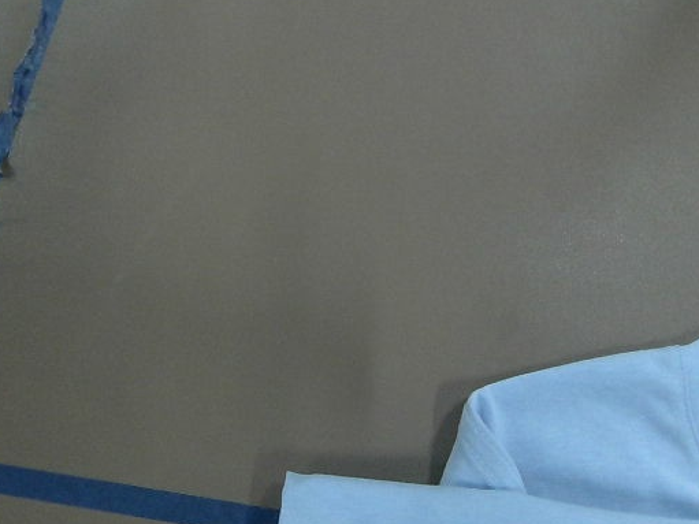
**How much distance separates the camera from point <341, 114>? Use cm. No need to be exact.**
about 29 cm

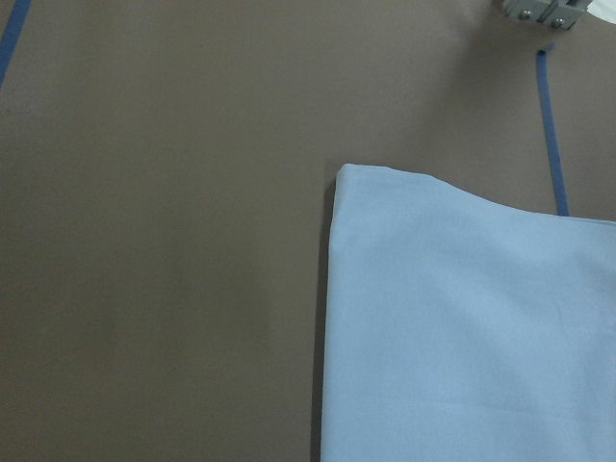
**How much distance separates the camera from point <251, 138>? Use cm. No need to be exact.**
about 30 cm

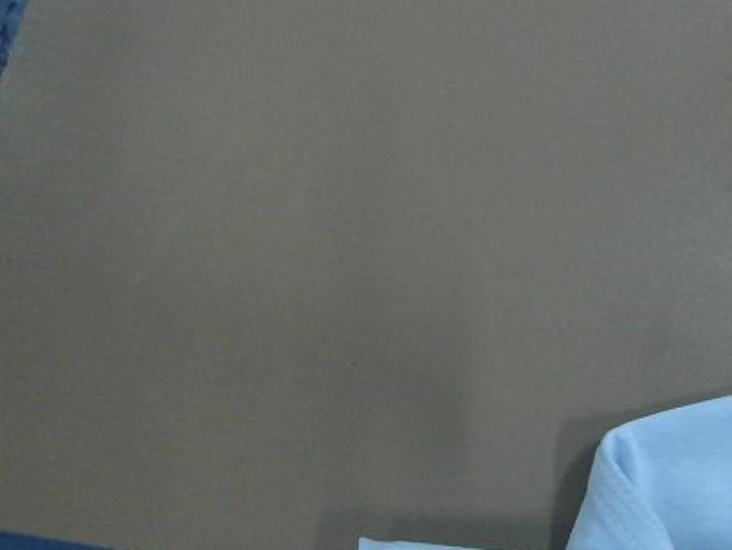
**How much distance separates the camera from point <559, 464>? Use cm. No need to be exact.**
about 24 cm

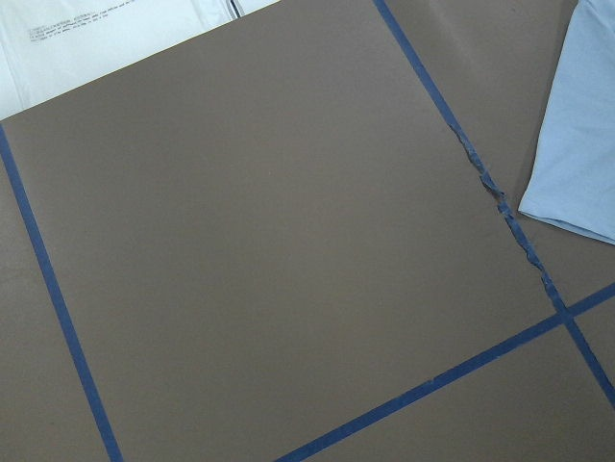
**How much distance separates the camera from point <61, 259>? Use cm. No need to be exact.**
about 41 cm

